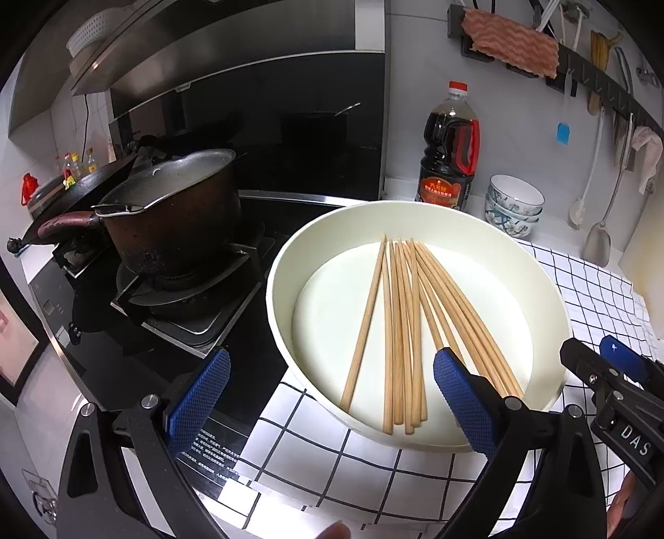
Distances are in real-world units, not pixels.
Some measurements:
distance from point x=162, y=120 to point x=522, y=149? No need to be exact. Answer in a sentence.
A straight line from point x=162, y=120 to point x=522, y=149 would be 0.83 m long.
Of point x=311, y=389 and the dark pot at x=174, y=220, which sits deeper in the scene? Answer in a sentence.
Of point x=311, y=389 and the dark pot at x=174, y=220, the more remote from the camera is the dark pot at x=174, y=220.
If you measured from the camera, would point x=486, y=312 or point x=456, y=269 be closer? Answer in a sentence.
Comparing point x=486, y=312 and point x=456, y=269, the smaller distance from the camera belongs to point x=486, y=312.
Check whether the distance from the camera to point x=230, y=310 is below 0.2 m.
no
Straight-line distance, point x=456, y=269 to the dark pot at x=174, y=220? No need to be exact. Answer in a sentence.
The 3D distance between point x=456, y=269 and the dark pot at x=174, y=220 comes to 0.32 m.
Depth check: is point x=162, y=120 in front of point x=522, y=149 from the camera's point of view?
no
